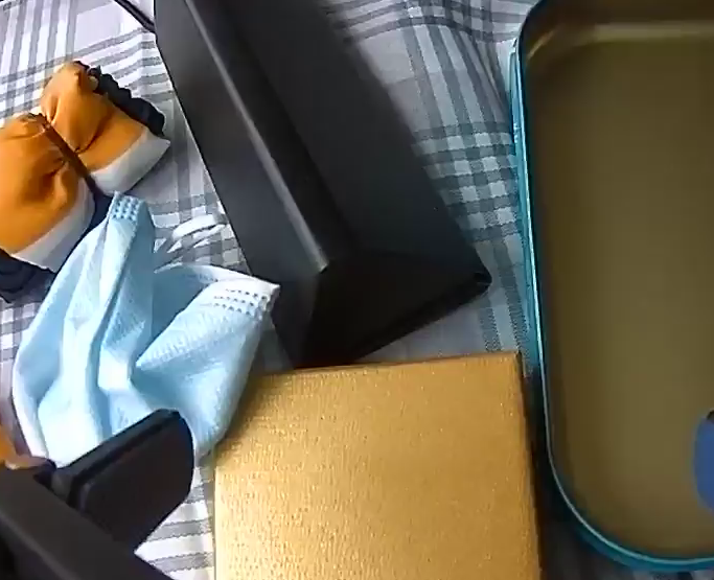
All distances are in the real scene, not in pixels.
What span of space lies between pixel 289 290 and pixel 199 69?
84 millimetres

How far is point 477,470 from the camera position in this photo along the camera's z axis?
0.190 meters

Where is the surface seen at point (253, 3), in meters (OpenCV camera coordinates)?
(-0.036, -0.095, 0.249)

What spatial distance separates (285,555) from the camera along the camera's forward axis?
0.191m

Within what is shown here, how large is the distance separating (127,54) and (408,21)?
0.124 metres

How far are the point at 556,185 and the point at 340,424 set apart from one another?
117 mm

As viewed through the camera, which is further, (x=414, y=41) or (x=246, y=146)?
(x=414, y=41)

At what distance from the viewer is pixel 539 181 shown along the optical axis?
26.1cm

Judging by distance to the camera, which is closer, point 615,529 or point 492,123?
point 615,529

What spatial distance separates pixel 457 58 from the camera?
0.292m

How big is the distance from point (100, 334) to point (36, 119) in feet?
0.354

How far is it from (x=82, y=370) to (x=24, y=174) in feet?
0.297

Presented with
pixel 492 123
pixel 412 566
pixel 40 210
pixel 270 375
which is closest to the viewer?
pixel 412 566

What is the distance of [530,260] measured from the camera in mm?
222

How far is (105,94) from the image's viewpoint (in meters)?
0.270

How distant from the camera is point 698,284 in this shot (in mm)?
237

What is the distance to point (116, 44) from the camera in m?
0.327

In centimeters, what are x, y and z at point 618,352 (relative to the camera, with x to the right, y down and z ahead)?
(8.1, 2.0, 23.4)

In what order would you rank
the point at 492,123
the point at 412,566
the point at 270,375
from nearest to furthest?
the point at 412,566, the point at 270,375, the point at 492,123

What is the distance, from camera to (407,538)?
0.186 meters

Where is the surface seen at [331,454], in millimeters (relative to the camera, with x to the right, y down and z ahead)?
(-7, 42, 199)

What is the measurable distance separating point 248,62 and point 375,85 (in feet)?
0.254

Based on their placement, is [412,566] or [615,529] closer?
[412,566]
